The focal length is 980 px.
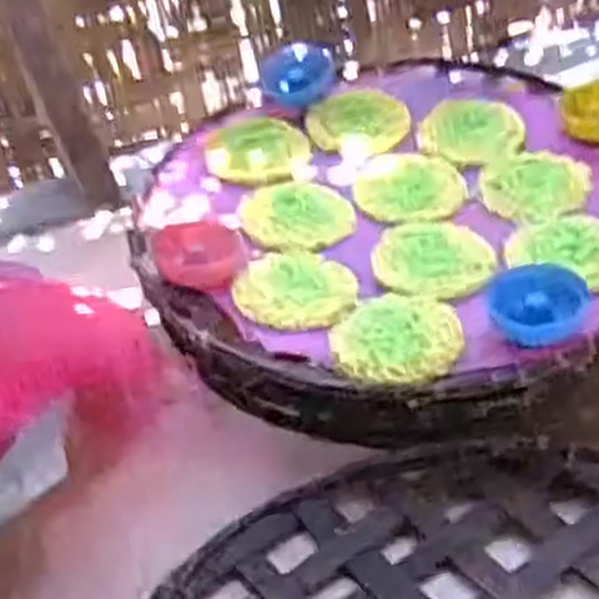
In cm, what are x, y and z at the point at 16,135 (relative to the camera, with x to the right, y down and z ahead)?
(-28.1, -16.2, 100.0)

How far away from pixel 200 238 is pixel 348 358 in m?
0.15

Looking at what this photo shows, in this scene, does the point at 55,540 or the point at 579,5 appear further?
the point at 579,5

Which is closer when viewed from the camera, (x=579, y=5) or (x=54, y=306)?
(x=54, y=306)

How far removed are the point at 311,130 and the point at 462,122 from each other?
0.12 m

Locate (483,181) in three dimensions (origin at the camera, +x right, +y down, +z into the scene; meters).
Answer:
(0.132, -0.084, 0.714)

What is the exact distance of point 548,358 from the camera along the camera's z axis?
22.73 inches

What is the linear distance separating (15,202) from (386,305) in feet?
1.69

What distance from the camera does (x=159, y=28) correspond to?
99.9 centimetres

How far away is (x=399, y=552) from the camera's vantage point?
54.9cm

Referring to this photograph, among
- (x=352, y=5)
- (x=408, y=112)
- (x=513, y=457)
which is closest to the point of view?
(x=513, y=457)

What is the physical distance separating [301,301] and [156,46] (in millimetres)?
480

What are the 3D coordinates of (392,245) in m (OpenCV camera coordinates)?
(0.062, -0.036, 0.662)

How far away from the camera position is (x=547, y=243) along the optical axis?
0.64 meters

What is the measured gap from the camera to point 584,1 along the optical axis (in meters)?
1.10

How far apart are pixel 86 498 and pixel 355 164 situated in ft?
1.05

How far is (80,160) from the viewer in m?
0.95

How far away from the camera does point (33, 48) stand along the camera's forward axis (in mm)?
867

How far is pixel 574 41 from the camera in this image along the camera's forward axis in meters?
1.11

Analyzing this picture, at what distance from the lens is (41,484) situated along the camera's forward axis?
610mm

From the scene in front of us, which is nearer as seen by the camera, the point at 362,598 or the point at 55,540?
the point at 362,598

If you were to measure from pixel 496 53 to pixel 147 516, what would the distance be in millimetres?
712

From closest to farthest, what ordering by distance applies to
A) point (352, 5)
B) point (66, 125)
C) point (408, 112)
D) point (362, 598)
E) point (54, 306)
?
1. point (362, 598)
2. point (54, 306)
3. point (408, 112)
4. point (66, 125)
5. point (352, 5)
